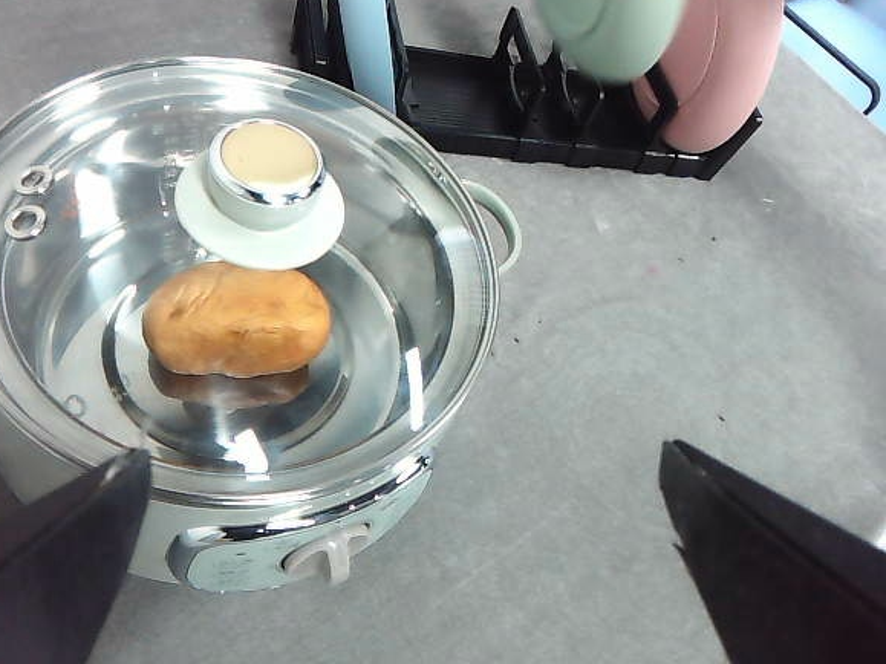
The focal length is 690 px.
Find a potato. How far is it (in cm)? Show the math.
Pixel: (224, 318)
Opposite edges: (144, 314), (329, 325)
Apparent size = sqrt((329 - 144)^2 + (325 - 314)^2) = 185 px
True size: about 9.2 cm
Depth = focal length * true size / apparent size = 690 * 9.2 / 185 = 34.3 cm
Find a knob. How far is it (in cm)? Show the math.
Pixel: (326, 556)
Opposite edges: (293, 578), (367, 541)
Apparent size = sqrt((367 - 293)^2 + (578 - 541)^2) = 83 px
True size: about 3.6 cm
Depth = focal length * true size / apparent size = 690 * 3.6 / 83 = 29.9 cm
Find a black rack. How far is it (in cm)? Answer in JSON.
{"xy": [510, 106], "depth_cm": 63.9}
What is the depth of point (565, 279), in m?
0.56
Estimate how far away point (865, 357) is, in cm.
60.8
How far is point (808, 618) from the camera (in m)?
0.08
